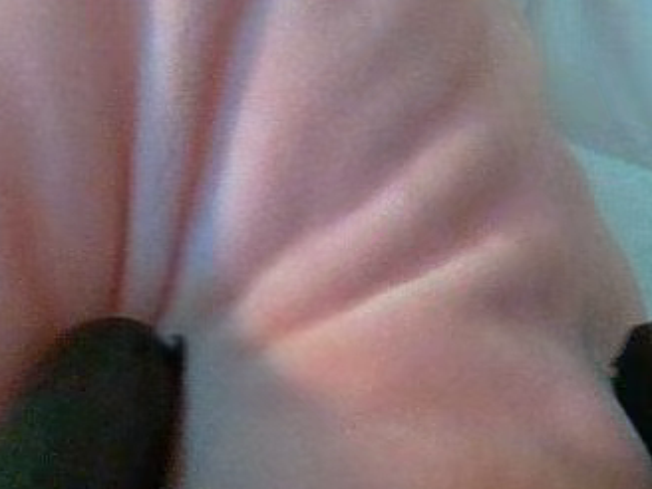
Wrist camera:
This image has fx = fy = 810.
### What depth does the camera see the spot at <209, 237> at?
Estimated at 8.9 centimeters.

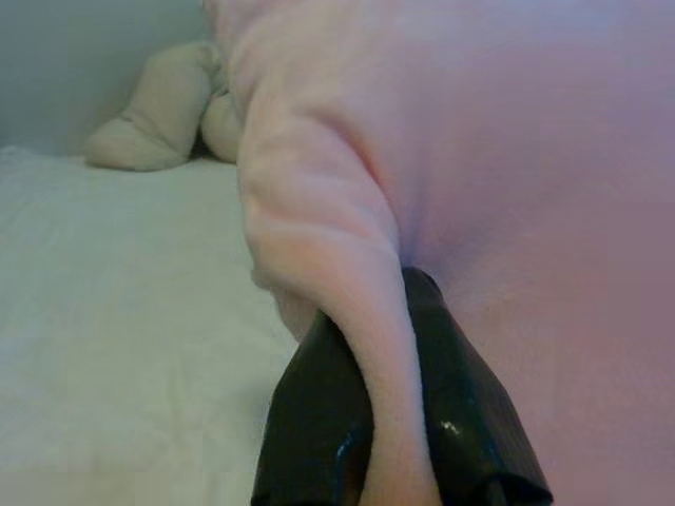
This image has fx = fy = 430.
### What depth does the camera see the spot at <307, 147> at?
Estimated at 9.4 centimeters.

